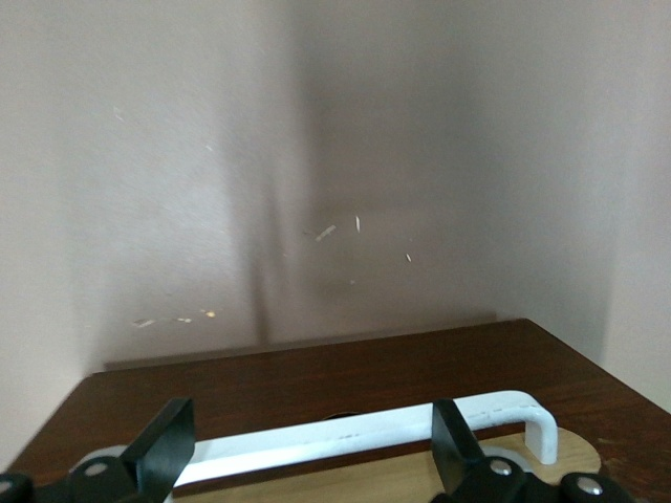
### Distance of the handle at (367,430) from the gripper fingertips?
2.5 cm.

